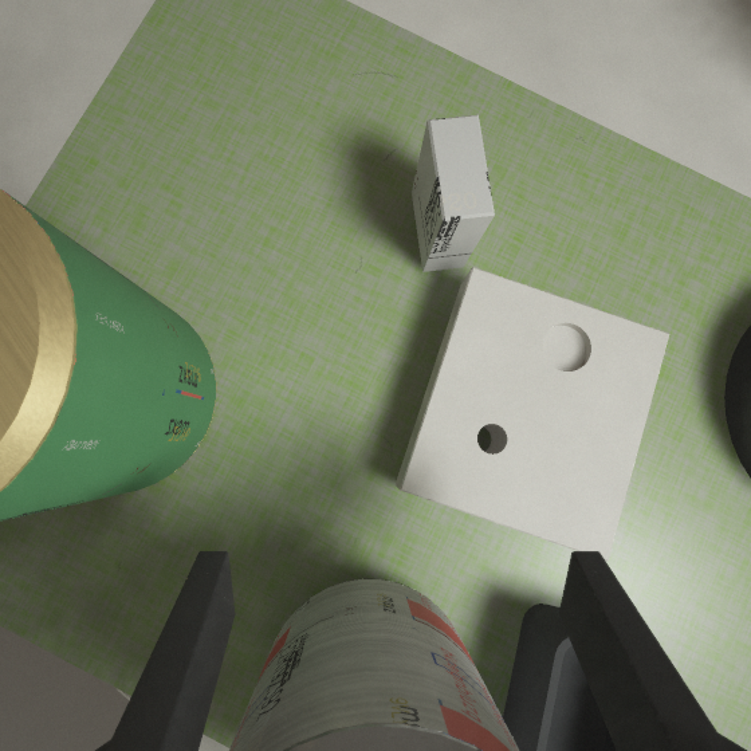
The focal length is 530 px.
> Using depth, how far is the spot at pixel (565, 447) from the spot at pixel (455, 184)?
Approximately 9.5 centimeters
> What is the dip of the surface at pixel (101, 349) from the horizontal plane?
Approximately 90 degrees
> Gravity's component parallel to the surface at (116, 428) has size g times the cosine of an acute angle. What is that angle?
Approximately 0 degrees
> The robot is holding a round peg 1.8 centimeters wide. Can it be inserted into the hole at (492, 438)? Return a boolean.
False
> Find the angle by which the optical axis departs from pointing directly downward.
Approximately 7 degrees
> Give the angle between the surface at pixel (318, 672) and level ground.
Approximately 90 degrees
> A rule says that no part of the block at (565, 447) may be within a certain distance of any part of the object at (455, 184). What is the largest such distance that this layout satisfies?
Approximately 0.7 centimeters
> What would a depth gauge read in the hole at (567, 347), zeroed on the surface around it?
Approximately 0.4 centimeters
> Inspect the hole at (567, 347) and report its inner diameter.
Approximately 1.8 centimeters
